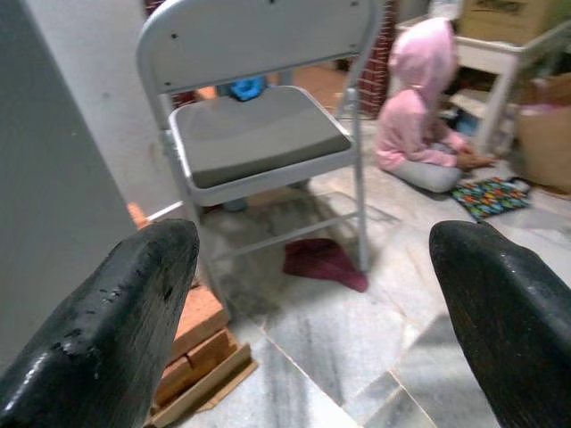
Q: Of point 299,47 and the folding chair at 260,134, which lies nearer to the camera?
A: point 299,47
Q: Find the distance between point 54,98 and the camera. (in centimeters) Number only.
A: 45.6
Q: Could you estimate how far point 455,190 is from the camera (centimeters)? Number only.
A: 125.5
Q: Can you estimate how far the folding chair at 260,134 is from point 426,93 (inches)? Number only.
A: 25.1
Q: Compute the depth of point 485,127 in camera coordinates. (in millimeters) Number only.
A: 1376
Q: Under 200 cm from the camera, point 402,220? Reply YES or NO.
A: YES.
